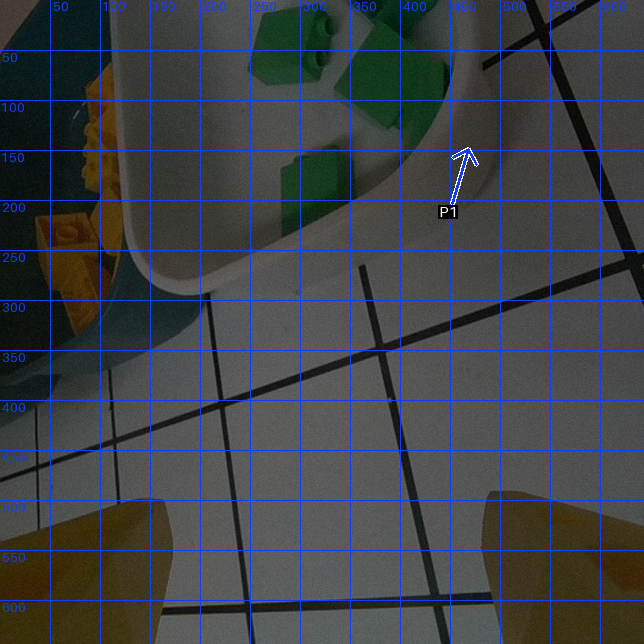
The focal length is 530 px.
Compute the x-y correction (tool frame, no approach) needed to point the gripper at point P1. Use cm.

4.9 right, then 4.7 up

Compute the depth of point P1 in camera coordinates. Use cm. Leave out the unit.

17.5

